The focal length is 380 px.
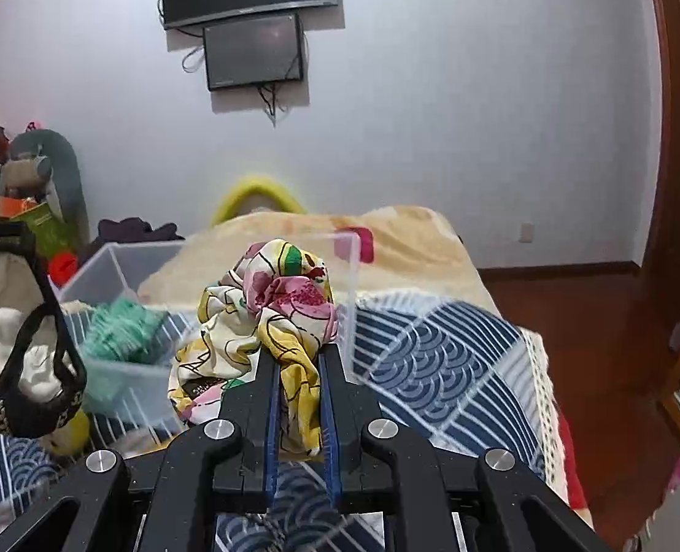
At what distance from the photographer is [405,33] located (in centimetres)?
131.4

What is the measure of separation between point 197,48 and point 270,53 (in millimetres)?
336

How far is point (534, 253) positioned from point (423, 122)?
88.1 cm

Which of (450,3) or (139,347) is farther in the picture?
(450,3)

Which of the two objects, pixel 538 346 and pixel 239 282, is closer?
pixel 239 282

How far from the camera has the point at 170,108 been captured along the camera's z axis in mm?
1421

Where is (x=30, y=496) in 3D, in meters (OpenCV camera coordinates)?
(-0.226, 0.174, 0.179)

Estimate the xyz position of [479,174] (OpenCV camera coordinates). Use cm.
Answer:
(63.7, -44.7, 159.1)

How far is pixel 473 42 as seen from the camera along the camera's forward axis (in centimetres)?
132.3

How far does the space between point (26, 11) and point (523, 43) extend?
2.457 m

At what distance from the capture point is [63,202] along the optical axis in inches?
54.87

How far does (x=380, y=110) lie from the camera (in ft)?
4.803

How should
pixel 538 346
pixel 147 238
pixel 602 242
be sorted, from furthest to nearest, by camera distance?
1. pixel 602 242
2. pixel 147 238
3. pixel 538 346

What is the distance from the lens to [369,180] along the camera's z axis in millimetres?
1599

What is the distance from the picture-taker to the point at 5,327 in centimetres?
15.0

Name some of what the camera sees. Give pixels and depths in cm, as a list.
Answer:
- bed (439, 341): 28.4 cm
- bunched floral cloth (267, 323): 11.6 cm

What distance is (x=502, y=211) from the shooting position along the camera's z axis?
1.671m

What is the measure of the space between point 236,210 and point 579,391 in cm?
162.0
